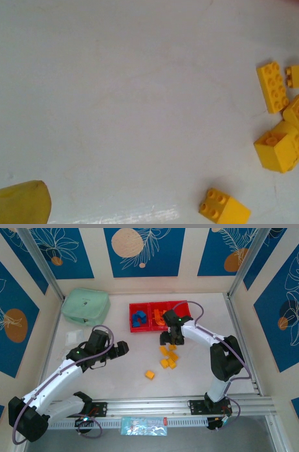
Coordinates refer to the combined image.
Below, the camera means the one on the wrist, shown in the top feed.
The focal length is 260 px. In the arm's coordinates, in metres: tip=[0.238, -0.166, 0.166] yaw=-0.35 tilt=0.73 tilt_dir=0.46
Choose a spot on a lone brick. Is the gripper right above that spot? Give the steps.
Lone brick: at (224, 212)
Where the gripper would land: (85, 147)
Offset right in the picture ~ 0.130 m
Offset up in the picture ~ -0.072 m
Picture right, in the arm's axes = (cos(yaw), sin(yaw)) = (cos(-0.35), sin(-0.35)) = (0.939, -0.343)
Picture up, in the arm's axes = (-sin(yaw), cos(yaw)) = (0.343, 0.939)
Move = offset right * picture right + offset up * picture up = 0.130 * (0.939, -0.343) + (-0.072) * (0.343, 0.939) = (0.097, -0.112) m
New position = tip + move = (0.238, -0.166) + (0.097, -0.112) = (0.335, -0.278) m
Distance to move = sqrt(0.097**2 + (-0.112)**2) = 0.148 m
Lined up (within 0.02 m)? 0.148 >= 0.02, so no
